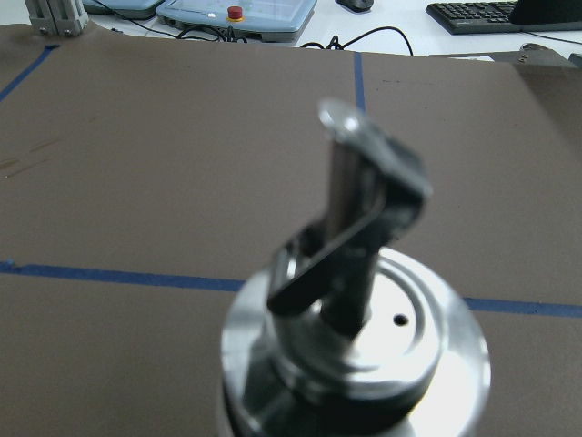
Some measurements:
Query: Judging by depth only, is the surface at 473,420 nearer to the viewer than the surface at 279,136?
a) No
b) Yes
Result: b) Yes
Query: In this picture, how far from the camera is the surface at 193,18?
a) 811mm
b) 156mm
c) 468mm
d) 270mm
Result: a) 811mm
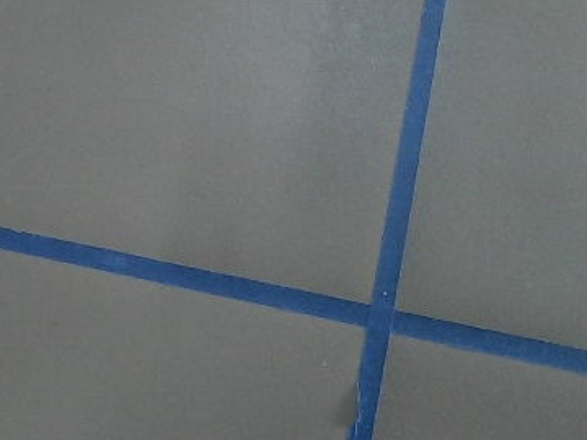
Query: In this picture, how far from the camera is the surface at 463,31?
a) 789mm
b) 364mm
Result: b) 364mm
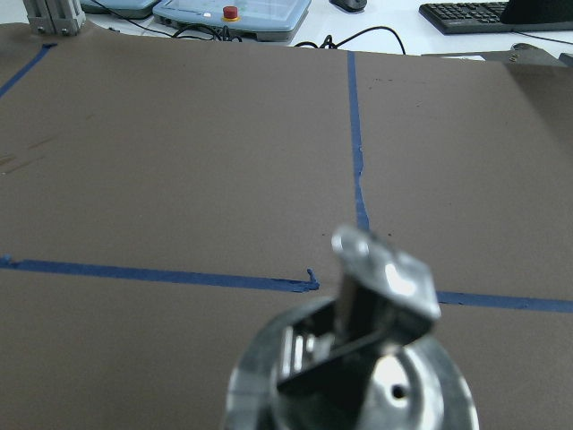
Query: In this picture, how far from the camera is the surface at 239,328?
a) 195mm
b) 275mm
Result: b) 275mm
